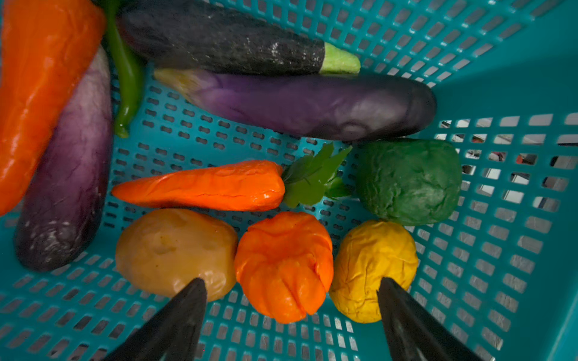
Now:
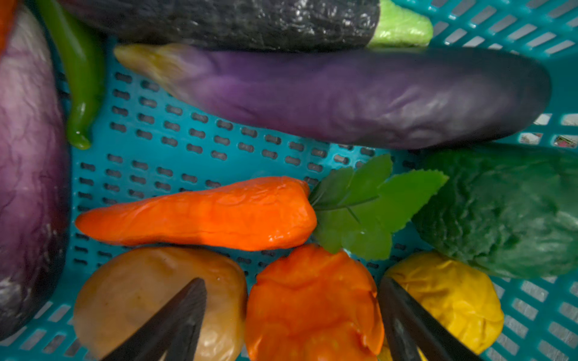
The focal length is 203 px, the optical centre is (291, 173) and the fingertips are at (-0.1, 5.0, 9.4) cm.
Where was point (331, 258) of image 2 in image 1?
[303, 218]
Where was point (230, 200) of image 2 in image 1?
[224, 172]
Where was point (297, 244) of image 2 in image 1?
[273, 206]
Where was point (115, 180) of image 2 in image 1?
[142, 162]
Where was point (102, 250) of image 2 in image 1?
[127, 216]
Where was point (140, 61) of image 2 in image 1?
[170, 79]
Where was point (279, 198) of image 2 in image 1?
[258, 170]
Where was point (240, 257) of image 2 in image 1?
[234, 215]
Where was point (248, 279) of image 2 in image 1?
[239, 234]
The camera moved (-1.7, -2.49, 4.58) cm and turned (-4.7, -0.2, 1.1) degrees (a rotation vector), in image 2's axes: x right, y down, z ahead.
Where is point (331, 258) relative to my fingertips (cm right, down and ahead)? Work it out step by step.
Same point in image 1: (303, 218)
Lens distortion: small
Corrected for the turn = (303, 218) rotated by (4.7, 0.2, -1.1) degrees = (304, 201)
Disparity in y = 201 − 258 = -57 px
Pixels from centre = 201 − 173 = 28 px
Depth = (focal length × move down − pixels from centre × move ahead) ÷ disparity = (203 × (-2.49) − 28 × 4.58) ÷ (-57) = (-505.47 − 128.24) ÷ (-57) = -633.71 ÷ (-57) = 11.1 cm
Right of the camera ≈ 2.2 cm
Down from the camera ≈ 4.4 cm
Offset = (right, down, depth) − fingertips = (2.2, 4.4, 11.1) − (-0.1, 5.0, 9.4) = (2.3, -0.6, 1.7) cm
Between the fingers? no
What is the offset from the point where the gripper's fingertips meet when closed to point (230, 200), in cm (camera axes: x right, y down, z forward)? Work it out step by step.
Same point in image 1: (224, 172)
Lens distortion: small
Corrected for the turn = (224, 172) rotated by (4.7, 0.2, -1.1) degrees = (224, 157)
Disparity in y = 157 − 200 = -43 px
Pixels from centre = 157 − 173 = -16 px
Depth = (focal length × move down − pixels from centre × move ahead) ÷ disparity = (203 × (-2.49) − (-16) × 4.58) ÷ (-43) = (-505.47 − (-73.28)) ÷ (-43) = -432.19 ÷ (-43) = 10.1 cm
Right of the camera = (x − centre x) × depth ÷ focal length = (230 − 291) × 10.1 ÷ 203 = -3.0 cm
Down from the camera = (y − centre y) × depth ÷ focal length = (200 − 173) × 10.1 ÷ 203 = 1.3 cm
Offset = (right, down, depth) − fingertips = (-3.0, 1.3, 10.1) − (-0.1, 5.0, 9.4) = (-2.9, -3.7, 0.7) cm
Between the fingers? no
